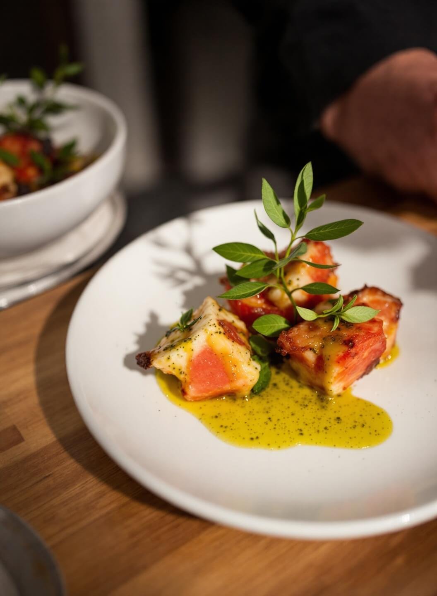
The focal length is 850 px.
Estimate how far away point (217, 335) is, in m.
0.422
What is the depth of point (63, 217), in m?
0.525
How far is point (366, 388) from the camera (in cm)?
44.0
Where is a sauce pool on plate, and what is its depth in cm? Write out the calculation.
Location: (286, 415)
Opposite edges: (163, 392), (392, 426)
Size in pixels = √((392 − 163)² + (426 − 392)²) = 232 px
True size ≈ 11.4 cm
Depth = focal length × true size ÷ size in pixels = 850 × 11.4 ÷ 232 = 41.8 cm
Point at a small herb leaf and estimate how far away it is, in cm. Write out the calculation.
Location: (334, 230)
Opposite edges: (306, 236), (362, 223)
Size in pixels = √((362 − 306)² + (236 − 223)²) = 57 px
True size ≈ 2.8 cm
Depth = focal length × true size ÷ size in pixels = 850 × 2.8 ÷ 57 = 41.8 cm
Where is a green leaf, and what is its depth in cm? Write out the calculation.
Location: (302, 193)
Opposite edges: (296, 230), (308, 162)
Size in pixels = √((308 − 296)² + (230 − 162)²) = 69 px
True size ≈ 3.4 cm
Depth = focal length × true size ÷ size in pixels = 850 × 3.4 ÷ 69 = 41.9 cm
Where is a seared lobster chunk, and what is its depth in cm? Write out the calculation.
Location: (207, 354)
Opposite edges: (138, 354), (258, 364)
Size in pixels = √((258 − 138)² + (364 − 354)²) = 120 px
True size ≈ 6.0 cm
Depth = focal length × true size ÷ size in pixels = 850 × 6.0 ÷ 120 = 42.5 cm
